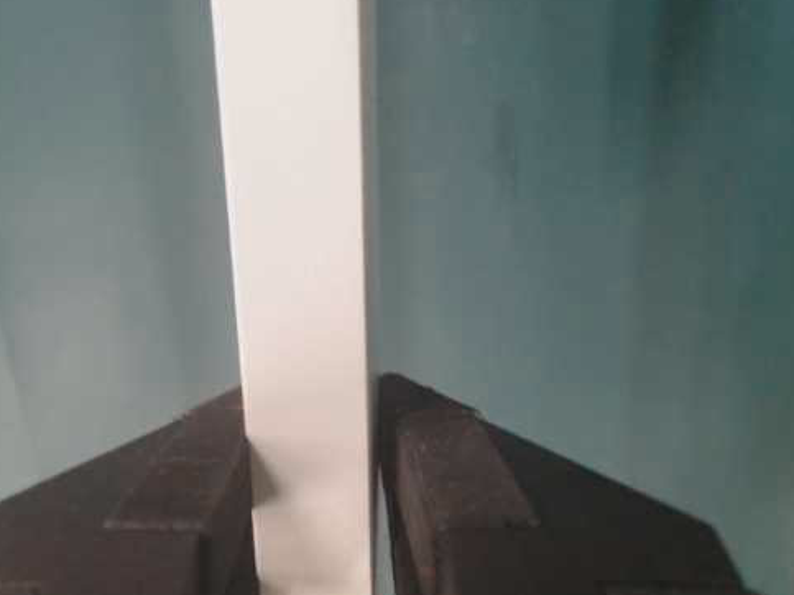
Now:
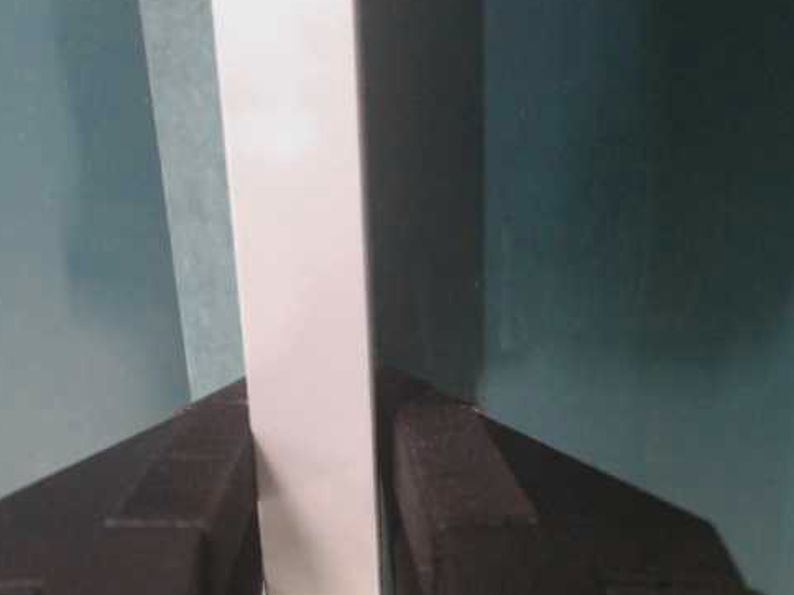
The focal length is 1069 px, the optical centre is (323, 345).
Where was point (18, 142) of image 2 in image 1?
out of view
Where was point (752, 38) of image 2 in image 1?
out of view
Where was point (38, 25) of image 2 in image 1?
out of view
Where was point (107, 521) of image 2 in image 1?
on the gripper
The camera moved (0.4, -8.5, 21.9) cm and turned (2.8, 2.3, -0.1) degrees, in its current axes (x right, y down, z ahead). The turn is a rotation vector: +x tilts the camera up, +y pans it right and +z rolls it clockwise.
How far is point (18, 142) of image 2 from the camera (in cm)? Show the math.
Same point in image 1: out of view, so can't triangulate
Depth ≈ 15.4 cm
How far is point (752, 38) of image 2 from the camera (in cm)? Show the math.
Same point in image 1: out of view, so can't triangulate
Depth ≈ 14.2 cm
